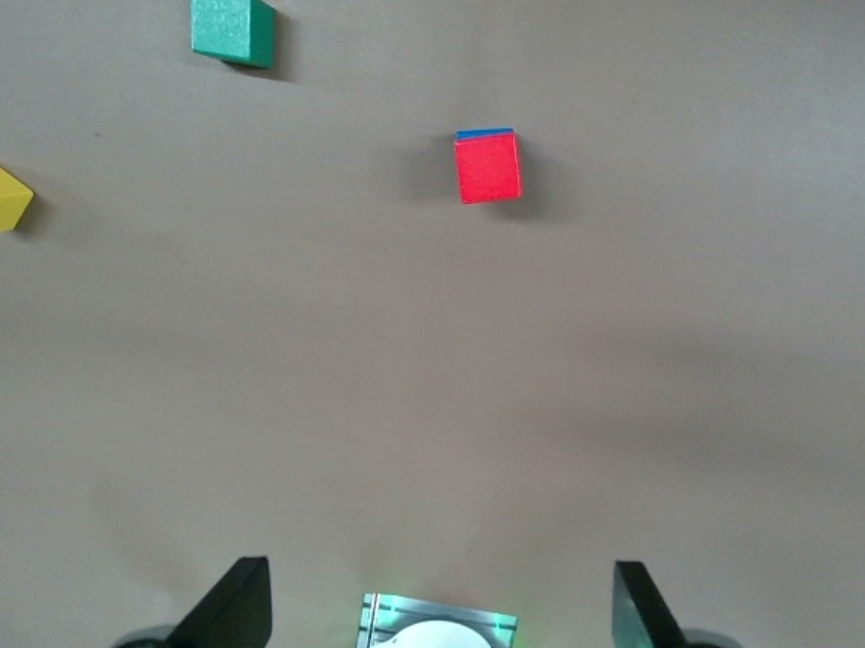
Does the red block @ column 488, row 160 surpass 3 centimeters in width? Yes
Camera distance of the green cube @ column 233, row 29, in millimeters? 470 millimeters from the camera.
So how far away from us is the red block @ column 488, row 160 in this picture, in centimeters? Close to 47.1 centimeters.
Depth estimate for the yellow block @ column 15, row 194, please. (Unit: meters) Its depth is about 0.548 meters.
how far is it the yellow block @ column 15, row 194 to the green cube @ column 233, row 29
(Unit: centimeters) They're about 27.6 centimeters apart.
